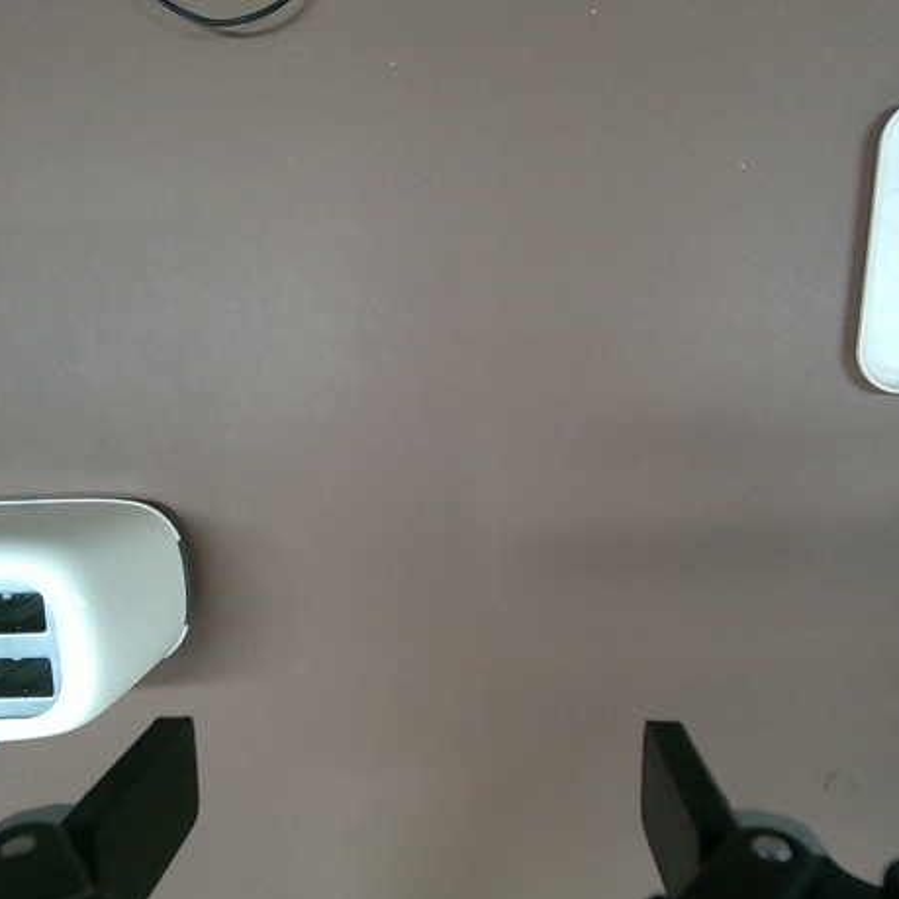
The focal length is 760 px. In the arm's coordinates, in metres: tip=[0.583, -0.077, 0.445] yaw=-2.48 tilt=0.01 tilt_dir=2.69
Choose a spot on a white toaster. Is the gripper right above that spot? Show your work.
White toaster: at (10, 619)
Spot straight below the gripper: (452, 503)
Offset right in the image: about -0.286 m
Offset up in the image: about -0.053 m
Image right, in the arm's axes = (cos(yaw), sin(yaw)) = (cos(-2.48), sin(-2.48)) = (-0.789, -0.614)
Image up, in the arm's axes = (-sin(yaw), cos(yaw)) = (0.614, -0.789)
Move = offset right * image right + offset up * image up = -0.286 * (-0.789, -0.614) + (-0.053) * (0.614, -0.789) = (0.193, 0.217) m
Target = tip + move = (0.583, -0.077) + (0.193, 0.217) = (0.776, 0.140) m
Length of the move = sqrt(0.193^2 + 0.217^2) = 0.290 m
Lined up (within 0.02 m)? 0.290 >= 0.02, so no
